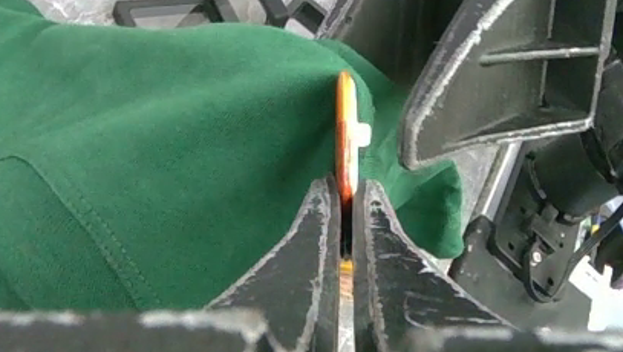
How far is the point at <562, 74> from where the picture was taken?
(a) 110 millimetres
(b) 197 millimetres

b

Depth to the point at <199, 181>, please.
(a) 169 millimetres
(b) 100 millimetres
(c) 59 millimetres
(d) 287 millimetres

a

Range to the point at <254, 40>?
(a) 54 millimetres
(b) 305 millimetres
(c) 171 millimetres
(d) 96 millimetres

c

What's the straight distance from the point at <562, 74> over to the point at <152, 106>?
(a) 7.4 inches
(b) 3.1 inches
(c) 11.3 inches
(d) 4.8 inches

d

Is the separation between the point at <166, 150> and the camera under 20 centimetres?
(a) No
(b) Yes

b

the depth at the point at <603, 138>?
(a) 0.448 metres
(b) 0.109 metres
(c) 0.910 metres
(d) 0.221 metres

a

